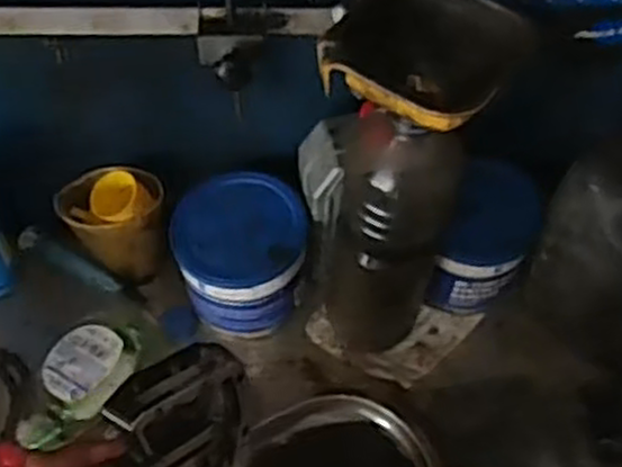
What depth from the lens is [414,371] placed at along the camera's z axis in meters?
0.674

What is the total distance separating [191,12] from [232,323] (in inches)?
9.82

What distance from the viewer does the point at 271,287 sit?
0.646 m

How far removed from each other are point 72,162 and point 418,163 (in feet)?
1.052

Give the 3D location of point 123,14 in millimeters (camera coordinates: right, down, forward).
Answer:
(-121, -142, 556)

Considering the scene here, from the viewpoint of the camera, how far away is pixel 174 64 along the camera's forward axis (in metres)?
0.671

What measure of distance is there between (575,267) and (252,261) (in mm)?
241

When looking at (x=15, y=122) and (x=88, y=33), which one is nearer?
(x=88, y=33)

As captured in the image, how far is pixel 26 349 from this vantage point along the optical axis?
707 mm

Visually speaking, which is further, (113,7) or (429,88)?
(113,7)

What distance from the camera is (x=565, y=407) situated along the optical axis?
25.74 inches

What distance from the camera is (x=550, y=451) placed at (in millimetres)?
639

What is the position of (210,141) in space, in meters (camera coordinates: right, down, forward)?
(-0.082, -0.076, 0.704)

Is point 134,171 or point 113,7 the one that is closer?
point 113,7

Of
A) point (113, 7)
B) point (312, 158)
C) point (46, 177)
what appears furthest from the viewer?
point (46, 177)

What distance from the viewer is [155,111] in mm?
695

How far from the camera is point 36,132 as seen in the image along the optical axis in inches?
27.31

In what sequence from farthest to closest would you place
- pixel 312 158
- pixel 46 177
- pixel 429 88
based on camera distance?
pixel 46 177, pixel 312 158, pixel 429 88

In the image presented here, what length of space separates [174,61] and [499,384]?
365 millimetres

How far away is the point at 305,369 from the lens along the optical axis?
2.282ft

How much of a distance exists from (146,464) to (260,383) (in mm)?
232

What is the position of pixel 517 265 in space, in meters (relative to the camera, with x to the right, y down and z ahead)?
(0.166, 0.025, 0.674)

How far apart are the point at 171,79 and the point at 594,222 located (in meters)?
0.342
